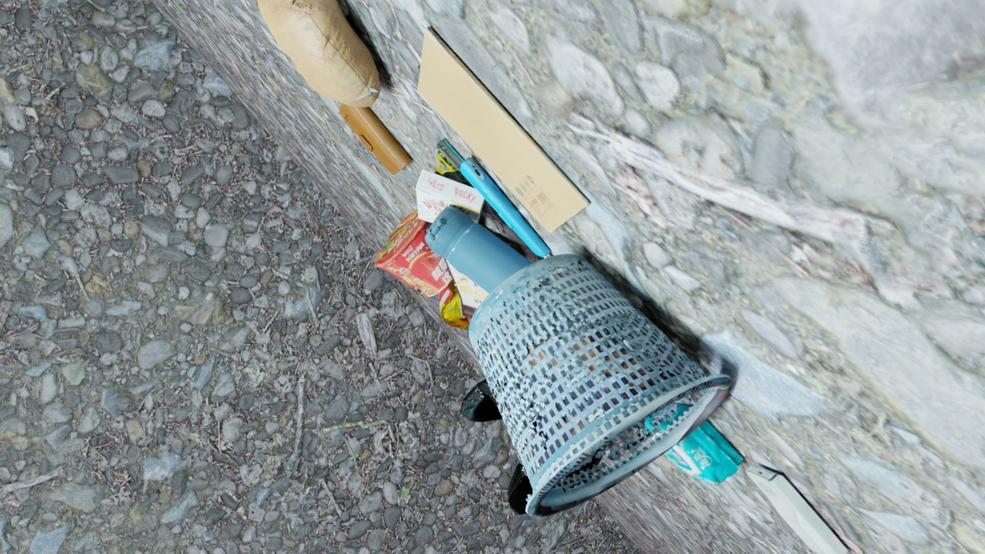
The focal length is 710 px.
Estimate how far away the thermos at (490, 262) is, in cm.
86.5
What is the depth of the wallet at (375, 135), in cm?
107.3
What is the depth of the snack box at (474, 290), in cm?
97.9
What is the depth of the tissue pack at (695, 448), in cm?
86.7
